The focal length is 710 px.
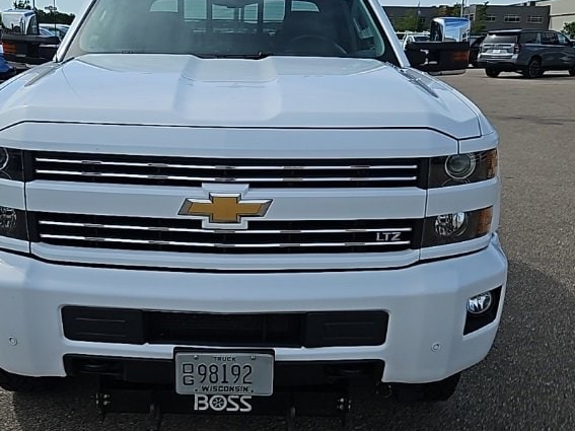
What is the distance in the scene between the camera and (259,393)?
2.27 m

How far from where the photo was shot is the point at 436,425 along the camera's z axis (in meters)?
3.05

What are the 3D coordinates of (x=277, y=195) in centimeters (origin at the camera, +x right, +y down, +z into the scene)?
(-3, -6, 222)

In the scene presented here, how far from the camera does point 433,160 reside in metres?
2.33

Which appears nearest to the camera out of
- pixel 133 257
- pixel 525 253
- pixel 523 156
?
pixel 133 257

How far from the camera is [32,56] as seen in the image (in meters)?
3.82

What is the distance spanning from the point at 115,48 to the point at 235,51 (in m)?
0.61

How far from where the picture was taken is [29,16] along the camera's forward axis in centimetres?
2208

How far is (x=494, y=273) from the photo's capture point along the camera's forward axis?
2497 mm

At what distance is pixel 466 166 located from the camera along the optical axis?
7.94ft

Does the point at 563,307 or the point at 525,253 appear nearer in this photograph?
the point at 563,307

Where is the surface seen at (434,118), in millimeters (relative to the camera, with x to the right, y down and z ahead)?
(479, -320, 2378)

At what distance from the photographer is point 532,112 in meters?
16.7

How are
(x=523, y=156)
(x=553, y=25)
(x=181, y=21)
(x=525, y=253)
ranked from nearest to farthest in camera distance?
(x=181, y=21) → (x=525, y=253) → (x=523, y=156) → (x=553, y=25)

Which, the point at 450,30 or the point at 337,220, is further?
the point at 450,30

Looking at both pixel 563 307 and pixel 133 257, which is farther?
pixel 563 307

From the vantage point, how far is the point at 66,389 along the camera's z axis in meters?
3.12

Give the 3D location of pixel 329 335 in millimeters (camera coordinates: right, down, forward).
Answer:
(129, 379, 2280)

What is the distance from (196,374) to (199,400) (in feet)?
0.47

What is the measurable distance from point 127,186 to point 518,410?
2040 mm

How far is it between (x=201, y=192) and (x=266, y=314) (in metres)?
0.44

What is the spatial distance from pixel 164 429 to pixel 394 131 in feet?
5.17

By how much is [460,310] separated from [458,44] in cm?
192
